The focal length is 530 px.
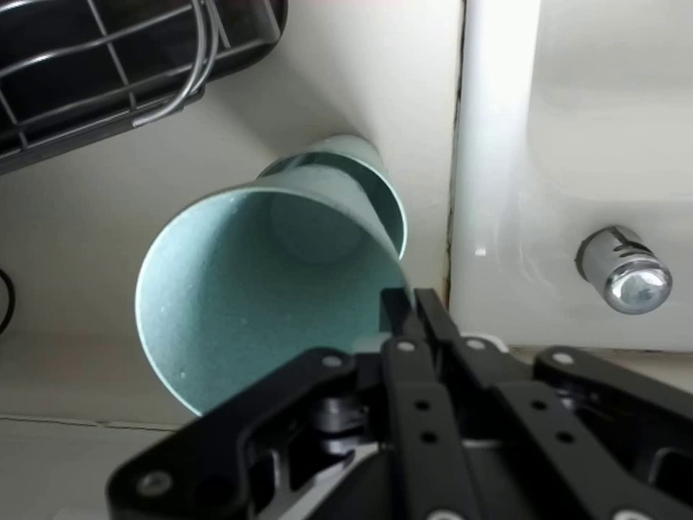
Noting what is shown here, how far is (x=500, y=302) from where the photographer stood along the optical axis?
0.41m

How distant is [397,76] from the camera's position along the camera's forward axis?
0.36 metres

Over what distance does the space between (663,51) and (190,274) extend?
0.51 m

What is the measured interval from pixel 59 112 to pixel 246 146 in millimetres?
126

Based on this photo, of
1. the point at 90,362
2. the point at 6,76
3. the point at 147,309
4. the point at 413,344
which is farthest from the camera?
the point at 90,362

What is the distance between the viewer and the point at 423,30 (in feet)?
1.14

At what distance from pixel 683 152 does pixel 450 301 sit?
30.4cm

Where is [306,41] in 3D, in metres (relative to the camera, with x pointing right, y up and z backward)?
(-0.027, 0.147, -0.356)

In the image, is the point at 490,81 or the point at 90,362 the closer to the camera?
the point at 490,81

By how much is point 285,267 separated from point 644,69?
0.44 m

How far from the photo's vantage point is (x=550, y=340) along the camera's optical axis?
16.78 inches

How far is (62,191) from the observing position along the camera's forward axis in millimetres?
418

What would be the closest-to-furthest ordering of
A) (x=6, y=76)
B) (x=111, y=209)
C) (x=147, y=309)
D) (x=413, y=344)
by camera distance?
(x=413, y=344) < (x=147, y=309) < (x=6, y=76) < (x=111, y=209)

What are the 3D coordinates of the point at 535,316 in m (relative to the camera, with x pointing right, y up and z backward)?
(0.145, -0.044, -0.418)

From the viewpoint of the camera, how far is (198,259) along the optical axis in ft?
0.63

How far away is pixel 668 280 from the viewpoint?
34.1cm

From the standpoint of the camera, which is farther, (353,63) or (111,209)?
(111,209)

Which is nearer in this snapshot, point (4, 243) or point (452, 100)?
point (452, 100)

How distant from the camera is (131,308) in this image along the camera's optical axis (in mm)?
459

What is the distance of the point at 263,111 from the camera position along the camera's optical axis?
1.240 ft

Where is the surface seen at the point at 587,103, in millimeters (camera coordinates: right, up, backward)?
(230, 150, -525)

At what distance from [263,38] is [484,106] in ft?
0.49

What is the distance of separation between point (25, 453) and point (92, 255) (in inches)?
6.37
